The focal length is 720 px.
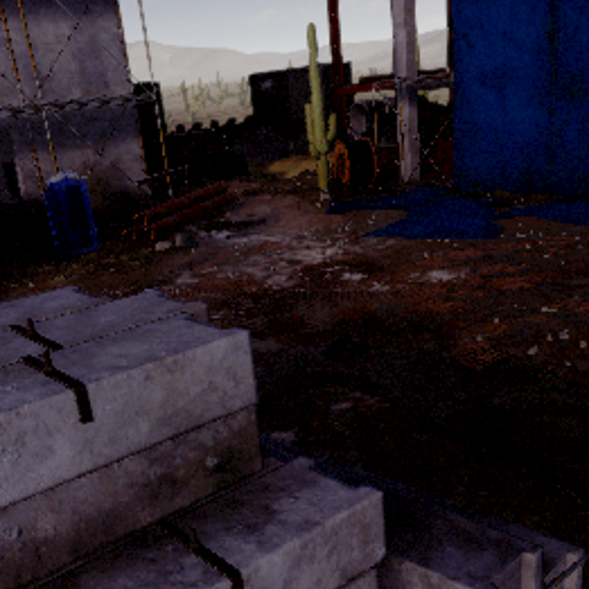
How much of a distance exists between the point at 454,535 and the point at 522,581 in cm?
45

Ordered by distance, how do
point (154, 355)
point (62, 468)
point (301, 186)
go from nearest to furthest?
point (62, 468)
point (154, 355)
point (301, 186)

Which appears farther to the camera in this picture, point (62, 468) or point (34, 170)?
point (34, 170)

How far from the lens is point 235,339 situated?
340cm

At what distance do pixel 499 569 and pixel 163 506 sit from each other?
1.90 meters

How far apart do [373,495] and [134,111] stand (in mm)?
26098

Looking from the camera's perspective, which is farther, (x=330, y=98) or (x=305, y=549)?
(x=330, y=98)

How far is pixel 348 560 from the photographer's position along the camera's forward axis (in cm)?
323

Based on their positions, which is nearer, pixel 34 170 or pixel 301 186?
pixel 34 170

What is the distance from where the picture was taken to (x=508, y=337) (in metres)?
11.8

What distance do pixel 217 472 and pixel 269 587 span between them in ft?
2.27

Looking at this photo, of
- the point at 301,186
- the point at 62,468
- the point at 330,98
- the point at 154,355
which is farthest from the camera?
the point at 330,98

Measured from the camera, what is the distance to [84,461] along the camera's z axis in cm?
296

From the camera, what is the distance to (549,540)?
460cm

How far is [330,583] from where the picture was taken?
3.17 metres

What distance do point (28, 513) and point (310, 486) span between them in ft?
4.27

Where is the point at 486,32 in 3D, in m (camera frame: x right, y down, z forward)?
(6.33, -8.36, 25.26)

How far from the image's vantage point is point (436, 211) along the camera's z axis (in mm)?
22447

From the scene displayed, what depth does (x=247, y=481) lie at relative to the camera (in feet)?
11.6

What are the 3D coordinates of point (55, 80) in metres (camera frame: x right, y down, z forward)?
(-7.97, -6.90, 25.43)

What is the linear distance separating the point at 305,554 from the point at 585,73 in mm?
23025

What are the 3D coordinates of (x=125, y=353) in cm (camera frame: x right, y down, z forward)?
(-77, 29, 330)

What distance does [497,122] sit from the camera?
2562 cm
